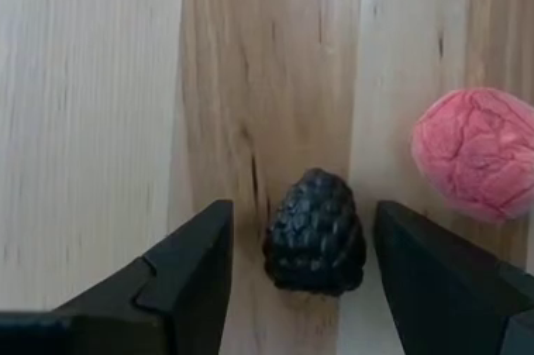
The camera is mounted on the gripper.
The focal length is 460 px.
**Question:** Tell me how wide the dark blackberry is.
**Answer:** Probably around 20 mm.

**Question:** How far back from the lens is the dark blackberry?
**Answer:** That's 95 mm.

